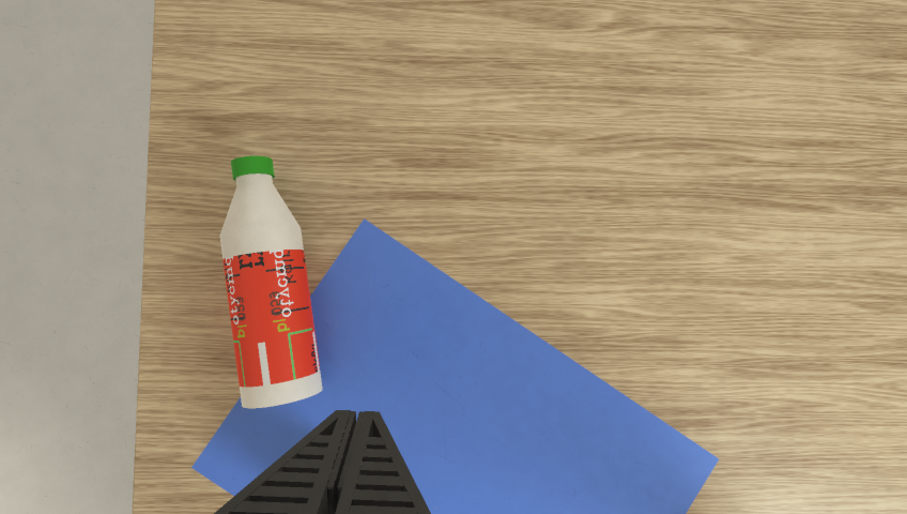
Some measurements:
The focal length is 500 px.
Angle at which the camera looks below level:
86 degrees
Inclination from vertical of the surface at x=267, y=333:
82 degrees
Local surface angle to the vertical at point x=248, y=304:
76 degrees
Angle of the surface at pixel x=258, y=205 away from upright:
60 degrees
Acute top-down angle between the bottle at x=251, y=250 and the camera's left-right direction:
82 degrees
